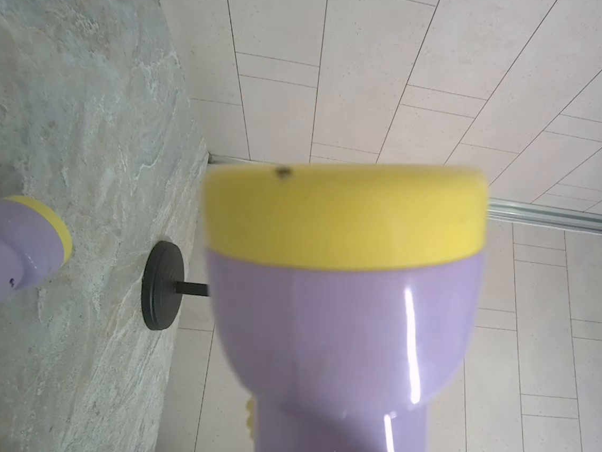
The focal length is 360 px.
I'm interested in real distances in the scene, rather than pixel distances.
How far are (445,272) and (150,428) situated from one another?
565 mm

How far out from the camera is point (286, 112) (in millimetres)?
635

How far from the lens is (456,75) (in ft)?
1.70

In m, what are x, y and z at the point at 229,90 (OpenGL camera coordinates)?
(-0.108, 0.194, -0.615)

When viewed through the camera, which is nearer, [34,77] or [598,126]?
[34,77]

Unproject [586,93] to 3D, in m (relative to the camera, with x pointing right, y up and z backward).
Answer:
(0.419, 0.179, -0.505)

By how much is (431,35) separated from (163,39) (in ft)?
1.08

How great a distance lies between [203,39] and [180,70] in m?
0.05

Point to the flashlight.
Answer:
[342,338]

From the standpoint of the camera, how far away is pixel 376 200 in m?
0.05

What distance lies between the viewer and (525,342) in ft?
2.21

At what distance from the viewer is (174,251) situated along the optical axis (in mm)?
517

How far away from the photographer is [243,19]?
0.51 m

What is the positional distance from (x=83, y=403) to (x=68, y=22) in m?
0.30

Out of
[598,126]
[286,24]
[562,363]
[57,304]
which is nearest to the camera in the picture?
[57,304]

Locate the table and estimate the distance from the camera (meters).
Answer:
(10, 106), 0.253 meters

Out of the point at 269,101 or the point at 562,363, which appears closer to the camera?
the point at 269,101

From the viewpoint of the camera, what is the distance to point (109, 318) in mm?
378

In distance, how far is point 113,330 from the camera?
0.39 metres
